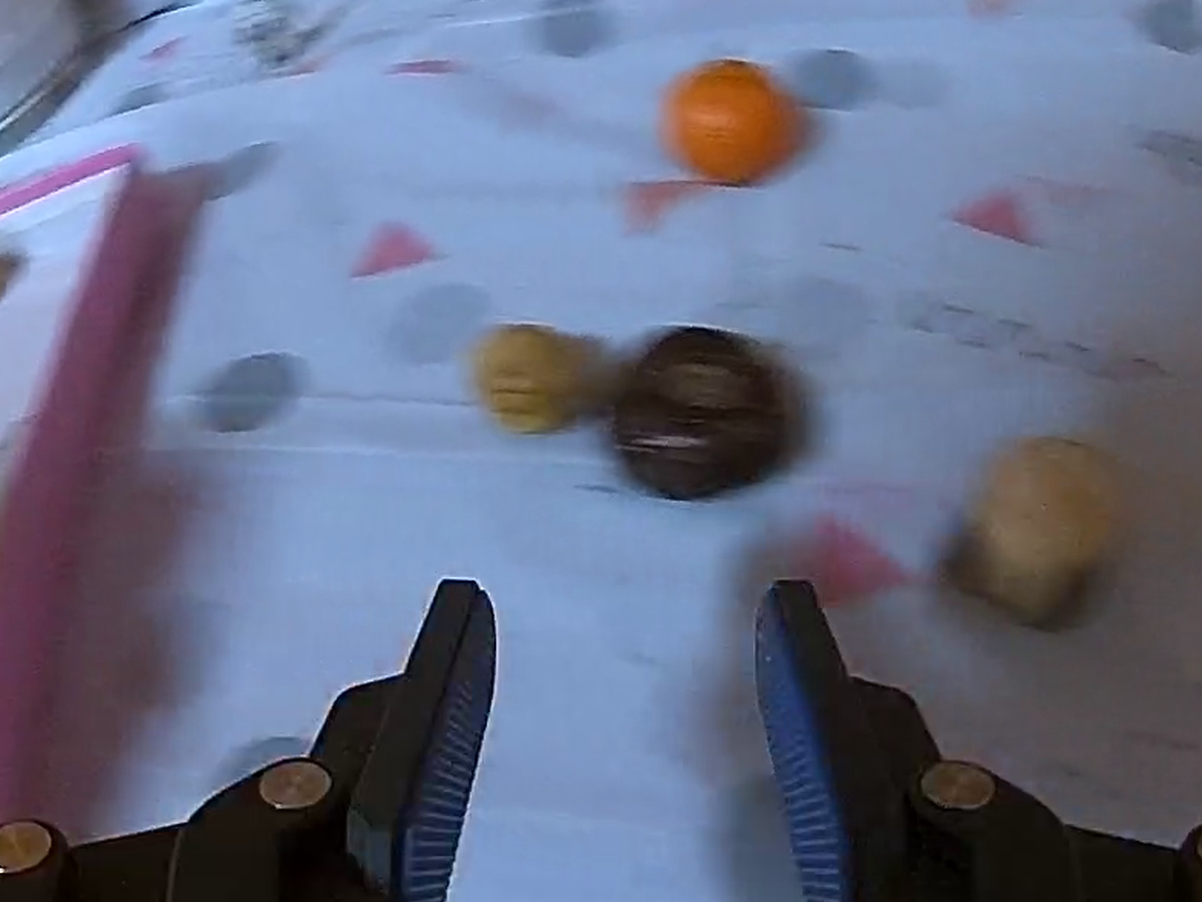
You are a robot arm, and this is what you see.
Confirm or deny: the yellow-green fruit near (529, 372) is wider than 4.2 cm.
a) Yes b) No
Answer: b) No
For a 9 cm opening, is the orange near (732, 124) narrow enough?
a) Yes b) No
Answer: a) Yes
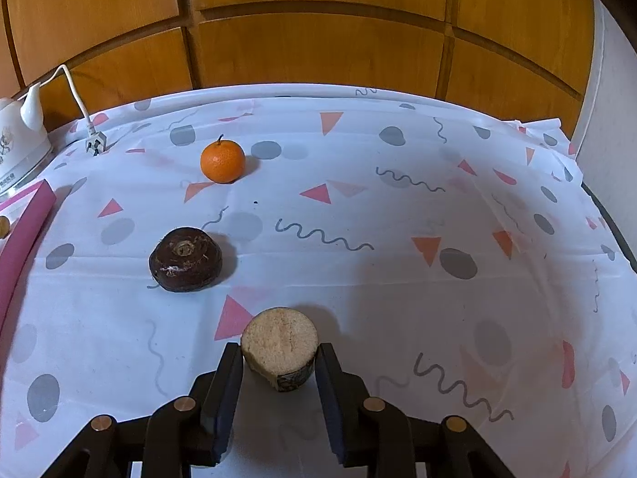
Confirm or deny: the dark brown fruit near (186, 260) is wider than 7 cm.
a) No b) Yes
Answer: a) No
